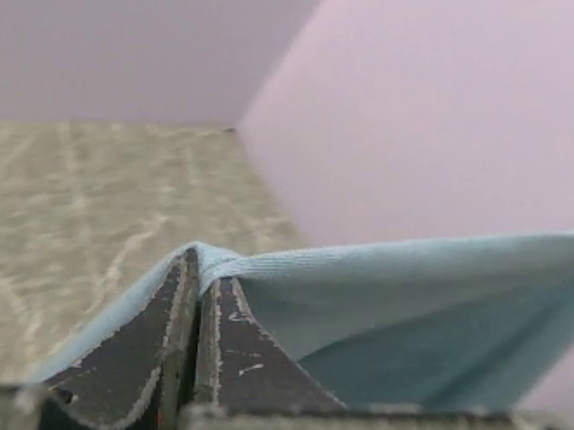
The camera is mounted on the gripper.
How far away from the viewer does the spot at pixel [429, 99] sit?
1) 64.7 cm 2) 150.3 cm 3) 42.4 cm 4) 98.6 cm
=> 4)
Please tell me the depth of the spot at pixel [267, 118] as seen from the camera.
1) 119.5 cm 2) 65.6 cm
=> 1)
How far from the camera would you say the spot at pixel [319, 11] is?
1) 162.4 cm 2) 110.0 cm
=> 2)
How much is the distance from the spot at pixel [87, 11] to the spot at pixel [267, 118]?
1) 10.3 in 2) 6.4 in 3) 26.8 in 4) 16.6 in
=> 4)
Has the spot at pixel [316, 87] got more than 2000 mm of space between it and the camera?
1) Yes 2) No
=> 2)
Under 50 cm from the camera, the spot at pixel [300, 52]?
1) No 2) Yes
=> 1)
